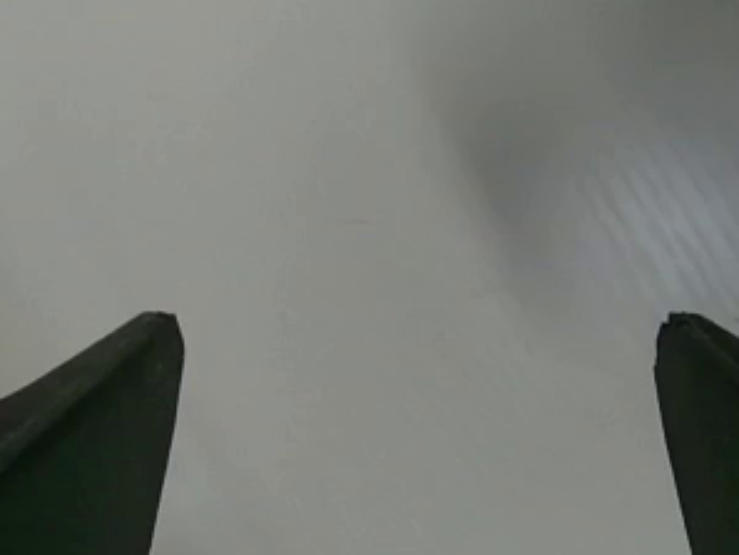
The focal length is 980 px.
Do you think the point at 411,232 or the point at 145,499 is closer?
the point at 145,499

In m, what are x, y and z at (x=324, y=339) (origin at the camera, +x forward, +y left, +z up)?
(0.289, 0.013, -0.018)

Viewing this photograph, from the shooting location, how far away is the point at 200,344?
0.322 metres

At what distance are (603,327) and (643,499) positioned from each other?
0.149 ft

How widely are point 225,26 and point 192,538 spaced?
0.614 ft

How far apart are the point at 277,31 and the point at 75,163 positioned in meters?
0.104

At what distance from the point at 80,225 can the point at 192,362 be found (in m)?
0.061

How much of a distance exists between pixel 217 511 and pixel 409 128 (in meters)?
0.167

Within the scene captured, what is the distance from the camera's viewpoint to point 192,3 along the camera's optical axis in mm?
275

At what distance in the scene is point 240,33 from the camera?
10.53 inches

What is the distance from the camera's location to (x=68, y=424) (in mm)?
107

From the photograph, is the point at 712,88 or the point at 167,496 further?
the point at 167,496

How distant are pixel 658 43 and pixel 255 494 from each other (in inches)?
7.98

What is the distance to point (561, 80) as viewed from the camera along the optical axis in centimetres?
21.6

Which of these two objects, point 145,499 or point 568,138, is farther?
point 568,138

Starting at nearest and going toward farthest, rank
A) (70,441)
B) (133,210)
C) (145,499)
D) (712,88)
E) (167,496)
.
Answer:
(70,441) → (145,499) → (712,88) → (133,210) → (167,496)

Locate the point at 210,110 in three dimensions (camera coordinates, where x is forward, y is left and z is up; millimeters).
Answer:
(285, 46, 49)

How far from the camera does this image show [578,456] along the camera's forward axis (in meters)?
0.250

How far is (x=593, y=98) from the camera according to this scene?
0.700 feet

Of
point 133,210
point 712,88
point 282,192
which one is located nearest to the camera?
point 712,88

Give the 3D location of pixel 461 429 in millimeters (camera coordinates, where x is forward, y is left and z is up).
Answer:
(269, -25, -41)

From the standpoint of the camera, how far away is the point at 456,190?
0.799 ft

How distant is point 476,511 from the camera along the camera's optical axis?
0.907ft
